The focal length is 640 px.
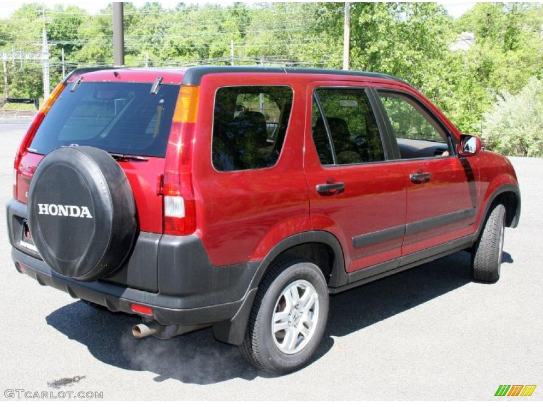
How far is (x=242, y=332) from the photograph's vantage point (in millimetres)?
3829

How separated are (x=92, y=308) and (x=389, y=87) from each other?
3032 mm

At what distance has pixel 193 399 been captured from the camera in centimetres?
379

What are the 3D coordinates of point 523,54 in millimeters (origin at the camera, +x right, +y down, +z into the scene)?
(22370, -13257, 56330)

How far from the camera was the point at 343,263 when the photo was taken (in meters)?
4.49

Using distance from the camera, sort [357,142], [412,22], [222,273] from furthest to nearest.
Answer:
[412,22] > [357,142] > [222,273]

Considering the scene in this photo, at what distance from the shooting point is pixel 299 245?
164 inches

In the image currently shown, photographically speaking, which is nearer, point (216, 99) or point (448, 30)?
point (216, 99)

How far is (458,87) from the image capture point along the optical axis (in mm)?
38039

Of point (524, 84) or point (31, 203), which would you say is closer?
point (31, 203)

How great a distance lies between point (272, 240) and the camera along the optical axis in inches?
152

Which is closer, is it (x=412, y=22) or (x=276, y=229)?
(x=276, y=229)

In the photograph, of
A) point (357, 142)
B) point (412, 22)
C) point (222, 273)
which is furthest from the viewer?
point (412, 22)

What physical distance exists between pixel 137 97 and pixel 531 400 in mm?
3046

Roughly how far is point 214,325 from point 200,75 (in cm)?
149

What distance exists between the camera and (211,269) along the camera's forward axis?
11.7 ft

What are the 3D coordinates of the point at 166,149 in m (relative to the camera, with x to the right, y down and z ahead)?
(-0.59, -0.30, 3.53)

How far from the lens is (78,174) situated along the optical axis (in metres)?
3.54

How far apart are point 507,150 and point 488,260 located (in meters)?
25.3

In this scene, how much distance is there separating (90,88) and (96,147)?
1.87ft

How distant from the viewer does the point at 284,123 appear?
410 cm

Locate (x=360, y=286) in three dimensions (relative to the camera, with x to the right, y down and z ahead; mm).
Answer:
(867, 814, 6210)

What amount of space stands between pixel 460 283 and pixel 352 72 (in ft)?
8.87
